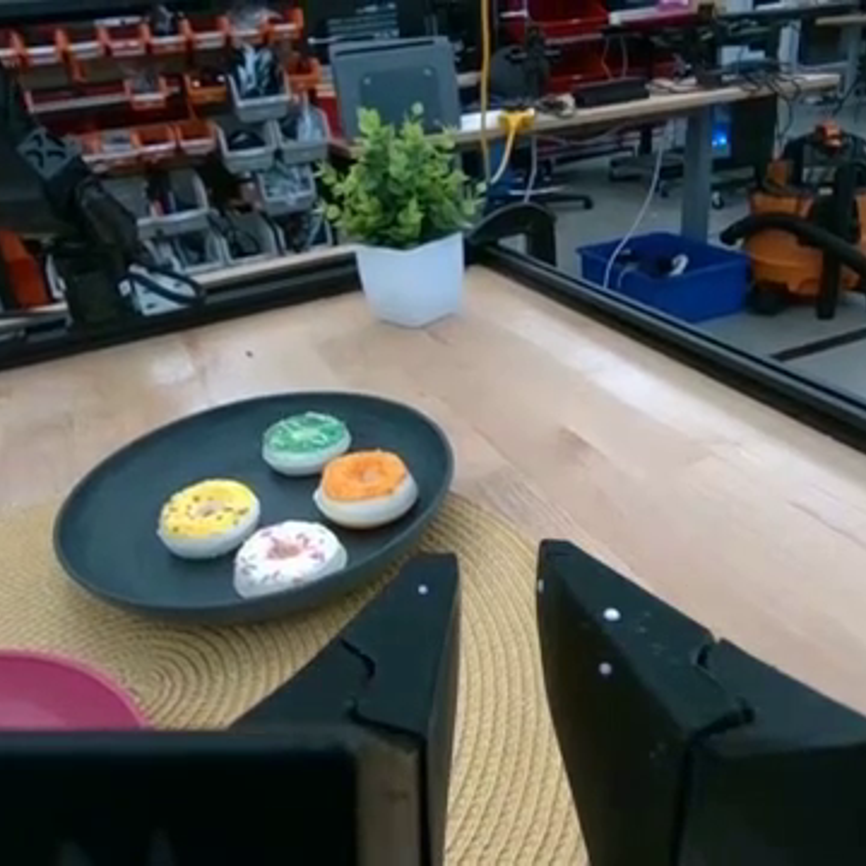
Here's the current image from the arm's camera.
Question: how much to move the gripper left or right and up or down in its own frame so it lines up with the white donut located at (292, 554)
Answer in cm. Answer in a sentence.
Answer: Aligning the claw with the white donut located at (292, 554) in gripper coordinates takes 6.7 cm left and 11.1 cm down.

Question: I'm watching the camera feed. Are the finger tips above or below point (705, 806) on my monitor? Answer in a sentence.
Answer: The finger tips appear above point (705, 806) in the picture.

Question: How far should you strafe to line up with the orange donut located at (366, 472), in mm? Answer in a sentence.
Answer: Seen from the wrist camera, the orange donut located at (366, 472) is offset from the fingertips by 38 mm left.

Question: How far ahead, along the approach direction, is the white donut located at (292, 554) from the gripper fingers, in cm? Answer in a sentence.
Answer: Projected onto the approach axis, the distance from the fingertips to the white donut located at (292, 554) comes to 20.3 cm.

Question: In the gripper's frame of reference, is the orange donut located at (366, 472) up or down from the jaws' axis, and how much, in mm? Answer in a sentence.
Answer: The up/down offset of the orange donut located at (366, 472) from the tool axis, in the gripper's own frame, is 96 mm down.

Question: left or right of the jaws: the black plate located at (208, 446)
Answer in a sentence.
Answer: To bring the tool in line with the black plate located at (208, 446), nudge it left.

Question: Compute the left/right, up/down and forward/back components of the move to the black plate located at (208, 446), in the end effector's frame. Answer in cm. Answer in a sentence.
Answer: In the gripper's frame, the offset from the fingertips to the black plate located at (208, 446) is 13.4 cm left, 10.7 cm down and 32.2 cm forward.

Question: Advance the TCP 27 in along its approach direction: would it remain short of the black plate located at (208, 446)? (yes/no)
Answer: no

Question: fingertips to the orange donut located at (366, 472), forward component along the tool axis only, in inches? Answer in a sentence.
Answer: Only counting the approach direction, the orange donut located at (366, 472) is forward of the fingertip plane by 10.1 in.

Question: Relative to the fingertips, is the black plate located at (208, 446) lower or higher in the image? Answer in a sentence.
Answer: In the image, the black plate located at (208, 446) appears higher than the fingertips.

